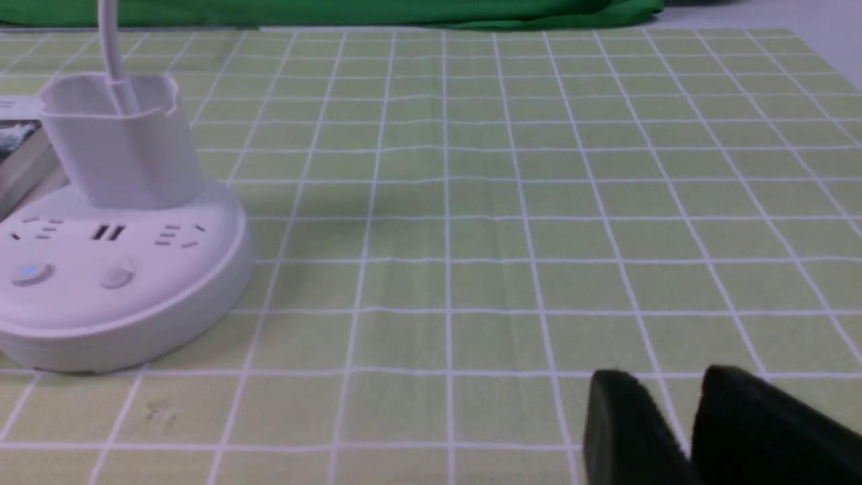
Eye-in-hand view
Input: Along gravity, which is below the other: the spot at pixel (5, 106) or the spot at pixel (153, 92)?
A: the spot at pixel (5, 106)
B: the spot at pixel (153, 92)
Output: A
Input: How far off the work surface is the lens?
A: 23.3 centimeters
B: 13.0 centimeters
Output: A
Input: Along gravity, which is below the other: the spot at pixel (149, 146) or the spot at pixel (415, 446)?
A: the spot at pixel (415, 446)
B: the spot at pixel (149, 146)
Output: A
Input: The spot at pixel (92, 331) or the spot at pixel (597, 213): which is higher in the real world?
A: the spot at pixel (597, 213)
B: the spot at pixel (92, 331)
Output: B
